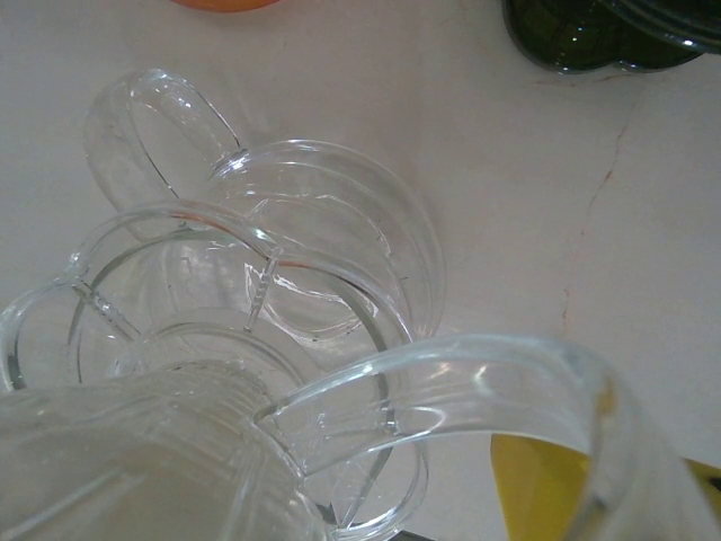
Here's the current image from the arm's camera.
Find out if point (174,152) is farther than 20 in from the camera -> no
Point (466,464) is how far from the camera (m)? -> 0.212 m
